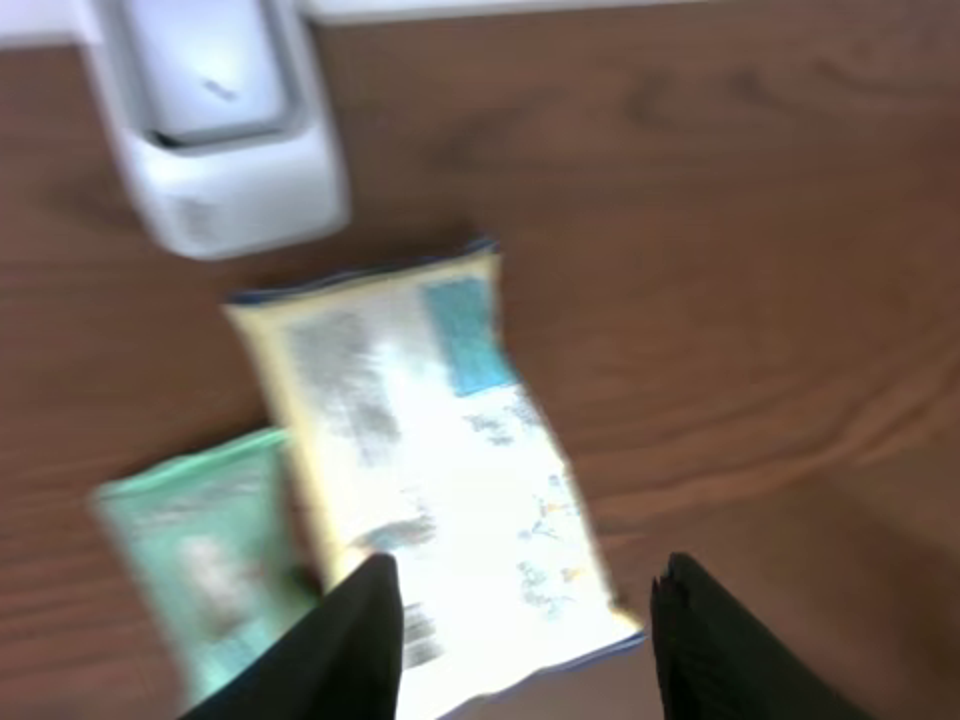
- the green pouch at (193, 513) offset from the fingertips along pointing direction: 15 centimetres
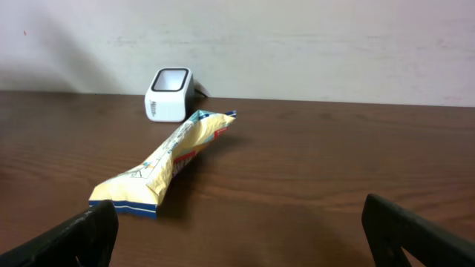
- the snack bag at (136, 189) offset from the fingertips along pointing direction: 15 centimetres
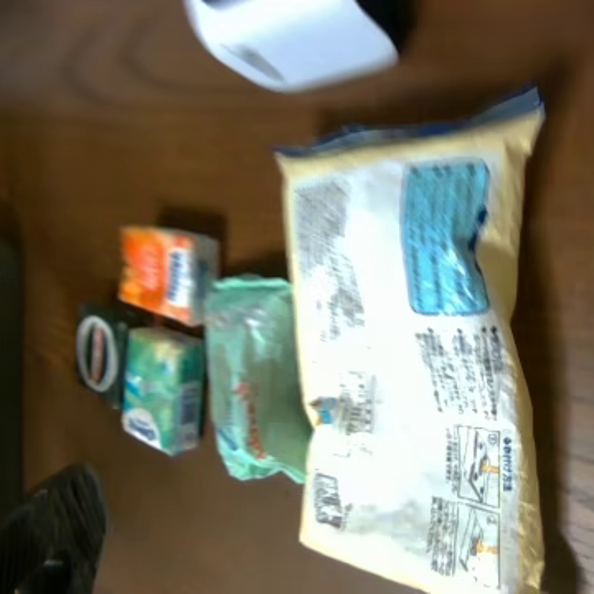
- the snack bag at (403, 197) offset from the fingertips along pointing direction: 14 centimetres
